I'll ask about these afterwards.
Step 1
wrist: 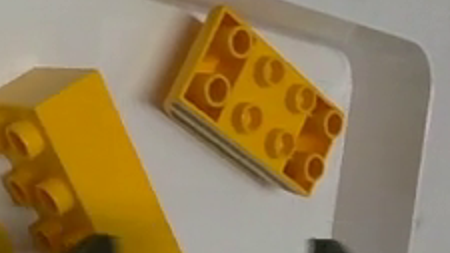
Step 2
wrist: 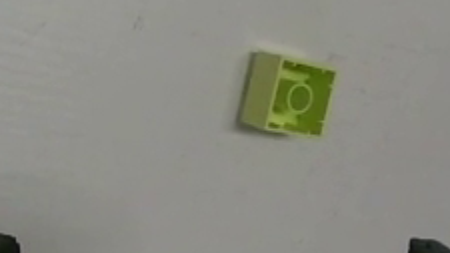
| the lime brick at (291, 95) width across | 1.5 in |
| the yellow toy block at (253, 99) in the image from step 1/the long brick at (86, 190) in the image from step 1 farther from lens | the yellow toy block |
